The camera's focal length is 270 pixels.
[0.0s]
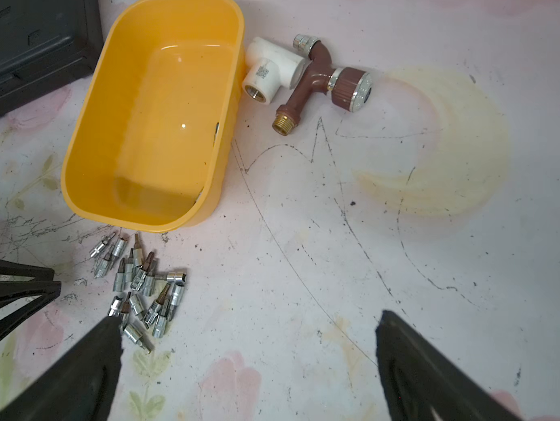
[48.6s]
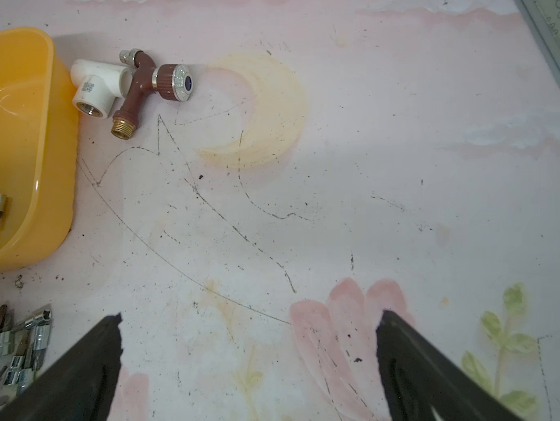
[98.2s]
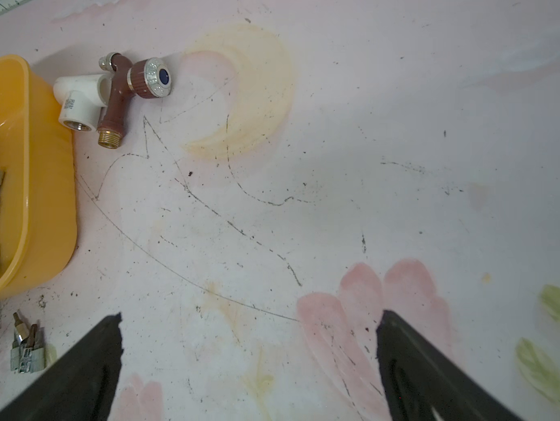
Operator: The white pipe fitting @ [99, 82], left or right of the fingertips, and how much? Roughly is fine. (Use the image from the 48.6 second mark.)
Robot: left by 17 centimeters
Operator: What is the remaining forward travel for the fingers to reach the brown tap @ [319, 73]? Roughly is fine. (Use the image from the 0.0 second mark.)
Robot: approximately 24 centimeters
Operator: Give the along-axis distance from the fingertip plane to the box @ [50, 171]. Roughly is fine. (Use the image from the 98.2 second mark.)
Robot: approximately 18 centimeters
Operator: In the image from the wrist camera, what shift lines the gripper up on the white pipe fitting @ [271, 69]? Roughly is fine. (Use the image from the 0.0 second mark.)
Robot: right by 2 centimeters, up by 5 centimeters
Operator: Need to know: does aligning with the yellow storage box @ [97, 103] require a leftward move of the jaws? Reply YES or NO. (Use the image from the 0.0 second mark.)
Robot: YES
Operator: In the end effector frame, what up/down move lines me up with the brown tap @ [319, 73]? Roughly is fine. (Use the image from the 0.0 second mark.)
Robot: up by 5 centimeters
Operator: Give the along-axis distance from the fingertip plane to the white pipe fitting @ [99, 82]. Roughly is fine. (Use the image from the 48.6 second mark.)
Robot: approximately 25 centimeters
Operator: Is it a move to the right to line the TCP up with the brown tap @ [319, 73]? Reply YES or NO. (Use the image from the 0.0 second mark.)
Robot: YES
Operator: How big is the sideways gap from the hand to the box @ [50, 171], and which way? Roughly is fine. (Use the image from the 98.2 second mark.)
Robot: left by 20 centimeters
